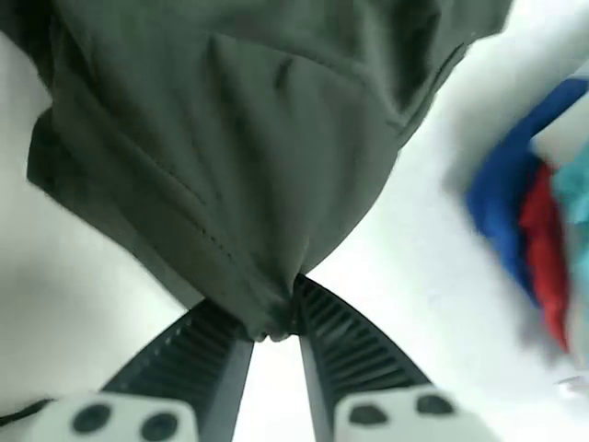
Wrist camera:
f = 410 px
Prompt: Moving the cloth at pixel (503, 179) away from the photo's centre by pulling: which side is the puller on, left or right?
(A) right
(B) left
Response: A

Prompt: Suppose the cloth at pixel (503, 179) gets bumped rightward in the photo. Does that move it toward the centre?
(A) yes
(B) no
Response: B

